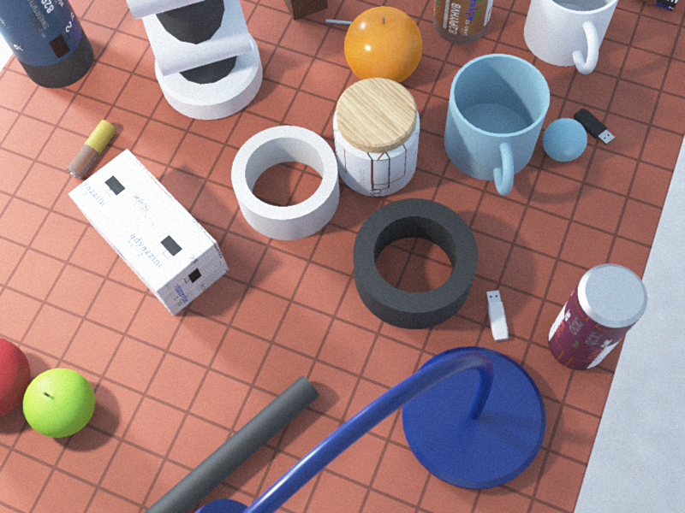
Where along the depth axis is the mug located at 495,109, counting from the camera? 86.1 cm.
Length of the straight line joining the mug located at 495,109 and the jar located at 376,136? 17.9 cm.
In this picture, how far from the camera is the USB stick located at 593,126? 84.5 cm.
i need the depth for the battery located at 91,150 84.6 cm.
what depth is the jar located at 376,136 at 74.5 cm.
